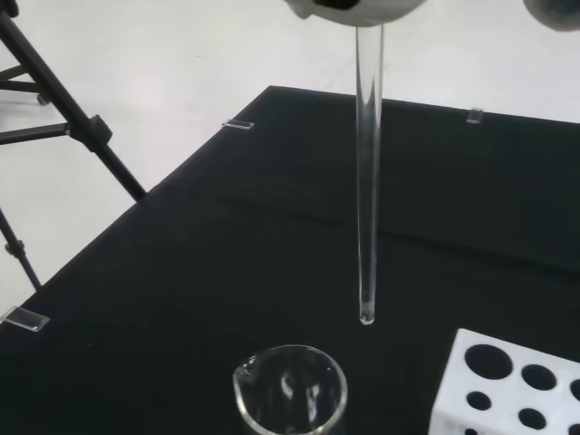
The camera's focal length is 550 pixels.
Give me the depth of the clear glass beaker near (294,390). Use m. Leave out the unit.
0.372
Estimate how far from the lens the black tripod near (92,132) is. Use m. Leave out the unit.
0.681
